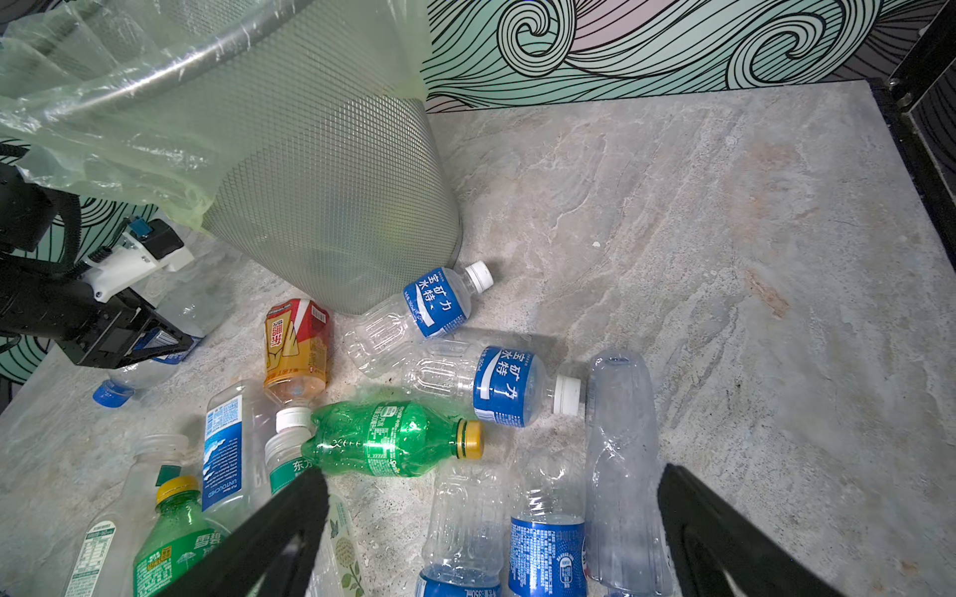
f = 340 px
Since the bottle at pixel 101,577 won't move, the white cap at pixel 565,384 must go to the left in the image to meet it.
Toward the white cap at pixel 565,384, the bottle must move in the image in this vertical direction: up.
